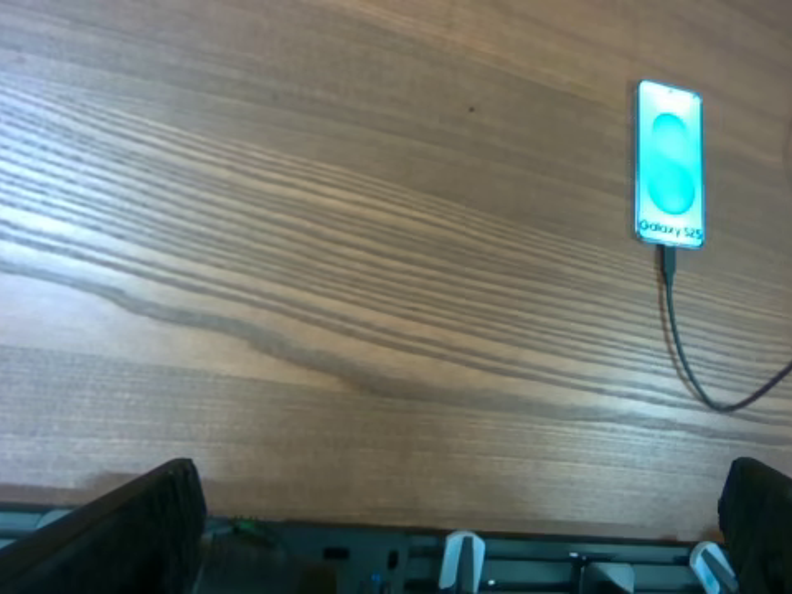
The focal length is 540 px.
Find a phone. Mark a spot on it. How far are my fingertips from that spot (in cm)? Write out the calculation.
Where the fingertips would meet: pixel (461, 487), depth: about 9.5 cm
Phone: pixel (669, 174), depth: about 46.2 cm
Ahead = object depth - fingertip depth = 46.2 - 9.5 = 36.7 cm
Right of the fingertips: about 17.6 cm
Down from the fingertips: about -14.2 cm
Distance = sqrt(ahead^2 + right^2 + down^2) = sqrt(36.7^2 + 17.6^2 + (-14.2)^2) = 43.1 cm
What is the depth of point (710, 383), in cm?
45.7
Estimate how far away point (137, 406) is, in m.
0.32
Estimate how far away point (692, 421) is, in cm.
44.6
